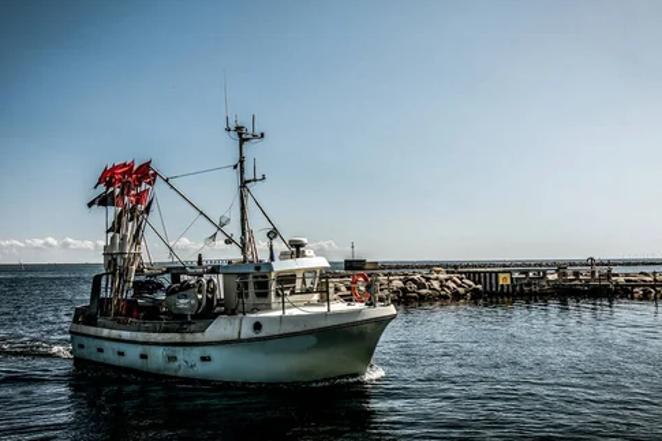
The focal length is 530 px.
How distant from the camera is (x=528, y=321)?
3241 centimetres

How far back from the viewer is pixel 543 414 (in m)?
14.2

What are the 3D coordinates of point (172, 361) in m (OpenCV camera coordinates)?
(-5.39, 4.81, 18.59)

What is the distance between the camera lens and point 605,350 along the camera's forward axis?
22.8 m

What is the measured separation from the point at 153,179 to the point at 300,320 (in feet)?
32.5

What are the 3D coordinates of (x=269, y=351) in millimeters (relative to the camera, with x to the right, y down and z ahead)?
(-1913, 4123, 16903)

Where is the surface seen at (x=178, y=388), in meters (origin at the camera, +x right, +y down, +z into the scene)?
(-5.13, 5.67, 18.32)

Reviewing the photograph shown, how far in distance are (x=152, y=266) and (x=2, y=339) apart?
56.0 ft

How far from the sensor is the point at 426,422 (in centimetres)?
1394

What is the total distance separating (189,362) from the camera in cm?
1822

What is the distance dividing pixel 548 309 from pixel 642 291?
44.4ft

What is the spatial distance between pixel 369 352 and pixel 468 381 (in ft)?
11.9

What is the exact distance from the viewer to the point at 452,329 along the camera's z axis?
29627 millimetres

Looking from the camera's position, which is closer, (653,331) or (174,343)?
(174,343)

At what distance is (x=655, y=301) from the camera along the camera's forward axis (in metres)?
42.6

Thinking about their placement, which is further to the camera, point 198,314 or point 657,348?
point 657,348

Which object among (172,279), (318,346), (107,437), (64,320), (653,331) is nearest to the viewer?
(107,437)

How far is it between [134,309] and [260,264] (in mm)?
6842

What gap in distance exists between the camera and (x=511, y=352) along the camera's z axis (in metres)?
22.6

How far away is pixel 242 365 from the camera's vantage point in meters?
17.4

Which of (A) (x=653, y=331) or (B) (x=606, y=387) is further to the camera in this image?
(A) (x=653, y=331)

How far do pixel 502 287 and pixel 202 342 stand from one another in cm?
3808

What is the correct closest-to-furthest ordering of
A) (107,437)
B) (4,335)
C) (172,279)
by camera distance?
(107,437)
(172,279)
(4,335)
